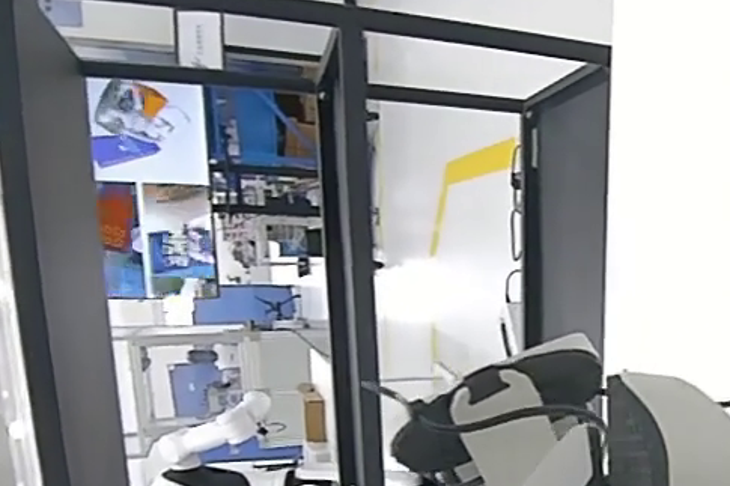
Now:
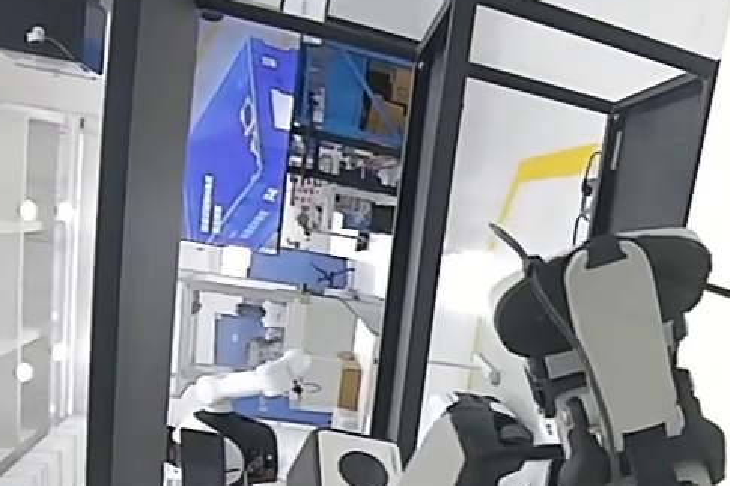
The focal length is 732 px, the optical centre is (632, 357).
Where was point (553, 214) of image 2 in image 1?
[486, 213]
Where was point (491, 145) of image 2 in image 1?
[414, 152]
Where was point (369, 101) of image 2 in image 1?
[283, 125]
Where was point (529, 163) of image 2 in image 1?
[454, 164]
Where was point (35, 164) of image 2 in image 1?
out of view
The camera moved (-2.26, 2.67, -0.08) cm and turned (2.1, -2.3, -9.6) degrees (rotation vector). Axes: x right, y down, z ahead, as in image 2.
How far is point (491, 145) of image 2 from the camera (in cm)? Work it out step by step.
Same point in image 1: (414, 152)
Lens distortion: small
Without the rotation = (414, 152) rotated by (-2.1, 2.3, 9.6) degrees = (482, 152)
Shift in x = 482 − 491 = -9 px, too small to triangulate
Estimated depth ≈ 352.5 cm
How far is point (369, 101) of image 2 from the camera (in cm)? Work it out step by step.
Same point in image 1: (283, 125)
Lens distortion: small
Without the rotation = (283, 125) rotated by (-2.1, 2.3, 9.6) degrees = (362, 107)
Shift in x = 362 − 369 = -7 px, too small to triangulate
Estimated depth ≈ 358.0 cm
